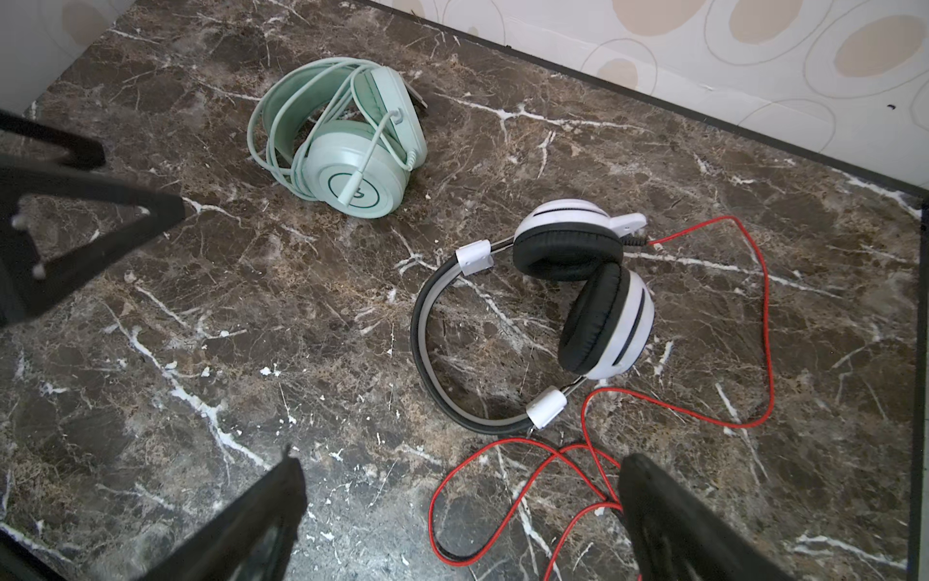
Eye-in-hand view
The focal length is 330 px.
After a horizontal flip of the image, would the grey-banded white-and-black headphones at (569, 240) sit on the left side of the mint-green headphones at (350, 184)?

yes

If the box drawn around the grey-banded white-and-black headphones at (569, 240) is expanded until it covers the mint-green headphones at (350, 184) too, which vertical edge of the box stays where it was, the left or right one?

right

